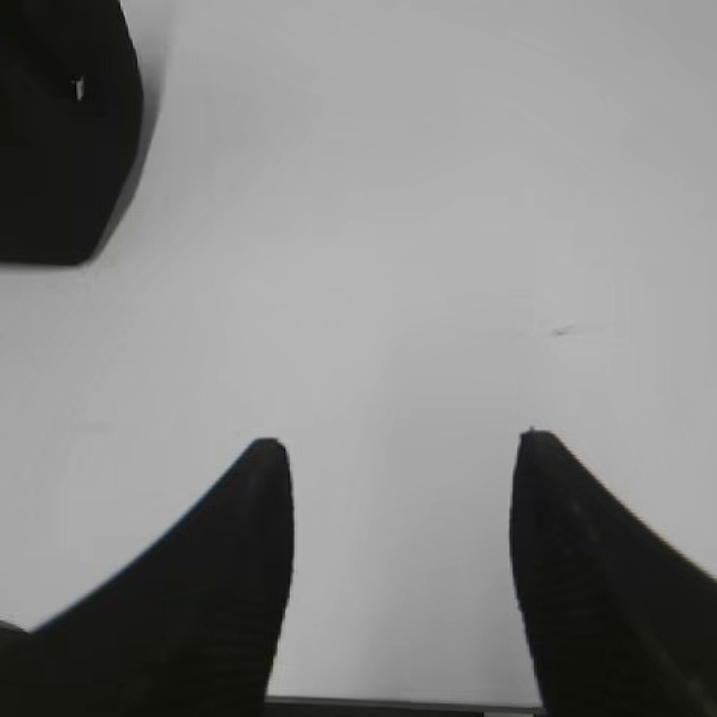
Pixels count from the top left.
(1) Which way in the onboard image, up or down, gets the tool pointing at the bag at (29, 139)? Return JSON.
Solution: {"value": "up"}
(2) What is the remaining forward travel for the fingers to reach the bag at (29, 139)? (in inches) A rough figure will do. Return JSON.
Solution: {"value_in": 11}
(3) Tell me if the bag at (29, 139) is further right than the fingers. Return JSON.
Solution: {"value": false}
